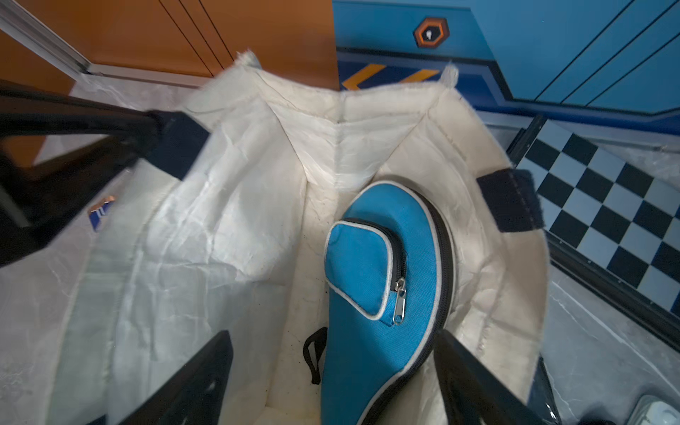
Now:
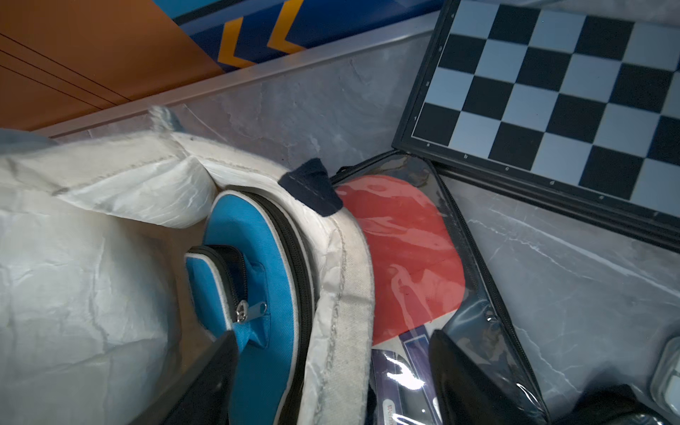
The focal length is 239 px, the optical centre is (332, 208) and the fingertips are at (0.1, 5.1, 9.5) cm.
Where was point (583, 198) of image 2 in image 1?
[608, 278]
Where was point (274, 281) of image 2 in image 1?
[416, 271]
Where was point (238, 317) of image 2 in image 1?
[396, 288]
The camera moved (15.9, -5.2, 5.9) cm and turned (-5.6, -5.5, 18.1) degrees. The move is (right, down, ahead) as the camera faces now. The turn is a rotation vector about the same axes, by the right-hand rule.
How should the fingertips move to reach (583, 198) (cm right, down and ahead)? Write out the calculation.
Same point in image 1: (608, 278)
Lens distortion: small
With the camera's turn undone = (608, 278) rotated by (5.6, 5.5, -18.1) degrees = (672, 158)
Disparity in x = 672 − 583 = 89 px
Pixels from centre = 672 − 332 = 340 px
Depth = (focal length × move right − pixels from centre × move ahead) ÷ disparity = (239 × 15.9 − 340 × 5.9) ÷ 89 = (3800.1 − 2006) ÷ 89 = 1794.1 ÷ 89 = 20.2 cm
Right of the camera ≈ 21.3 cm
Down from the camera ≈ -0.7 cm
Offset = (right, down, depth) − fingertips = (21.3, -0.7, 20.2) − (0.1, 5.1, 9.5) = (21.2, -5.8, 10.7) cm
Is that point where the fingertips would close? no
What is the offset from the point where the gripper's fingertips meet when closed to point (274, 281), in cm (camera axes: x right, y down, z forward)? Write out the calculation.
Same point in image 1: (416, 271)
Lens distortion: small
With the camera's turn undone = (416, 271) rotated by (5.6, 5.5, -18.1) degrees = (453, 216)
Disparity in x = 453 − 274 = 179 px
Pixels from centre = 453 − 332 = 121 px
Depth = (focal length × move right − pixels from centre × move ahead) ÷ disparity = (239 × 15.9 − 121 × 5.9) ÷ 179 = (3800.1 − 713.9) ÷ 179 = 3086.2 ÷ 179 = 17.2 cm
Right of the camera ≈ -4.2 cm
Down from the camera ≈ 5.0 cm
Offset = (right, down, depth) − fingertips = (-4.2, 5.0, 17.2) − (0.1, 5.1, 9.5) = (-4.3, -0.1, 7.7) cm
Is that point where the fingertips would close? no
